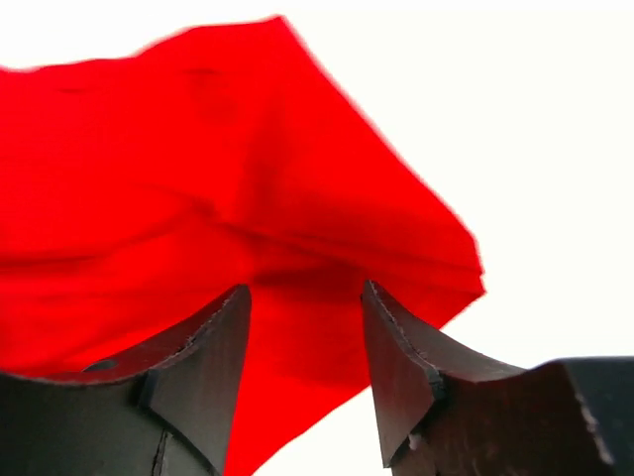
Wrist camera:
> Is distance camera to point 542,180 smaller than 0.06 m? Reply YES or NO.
NO
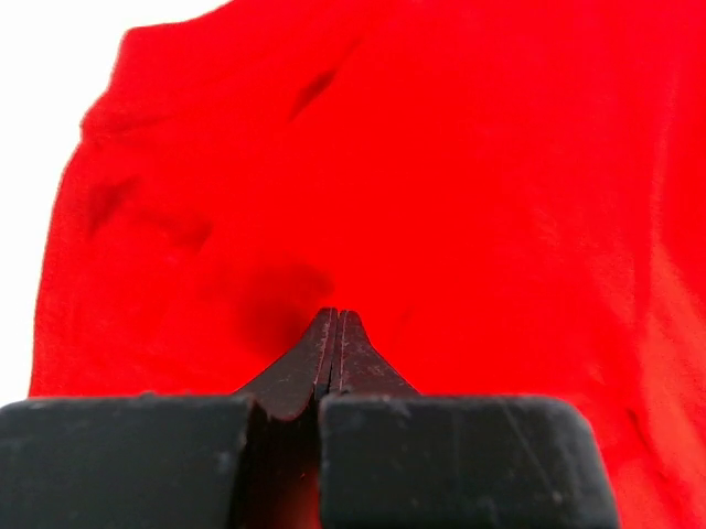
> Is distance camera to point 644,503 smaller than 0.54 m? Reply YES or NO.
YES
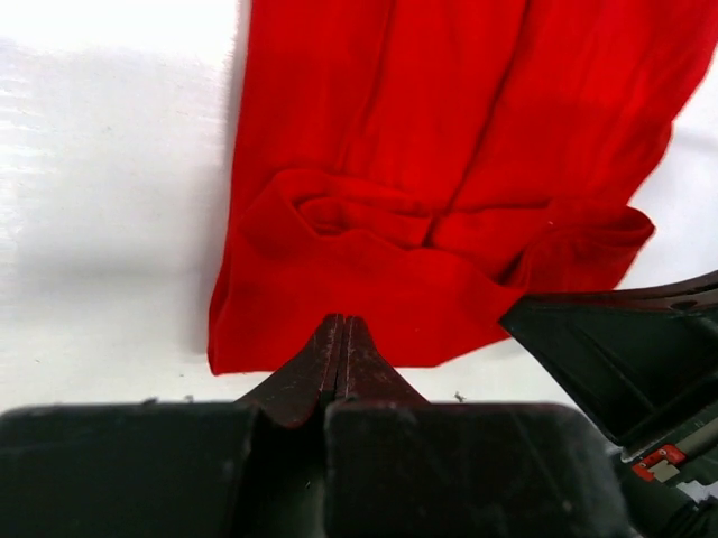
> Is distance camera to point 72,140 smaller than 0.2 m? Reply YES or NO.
YES
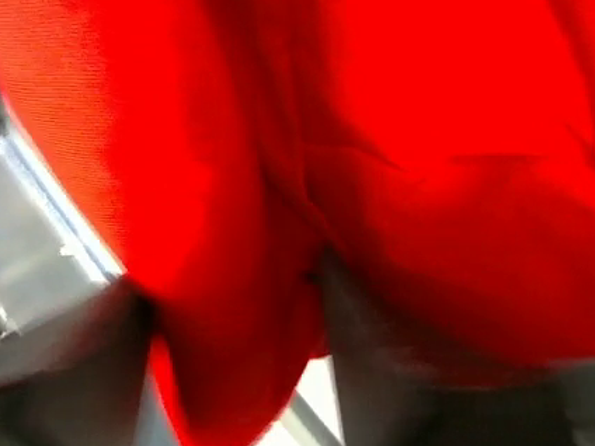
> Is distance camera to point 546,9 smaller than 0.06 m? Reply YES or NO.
NO
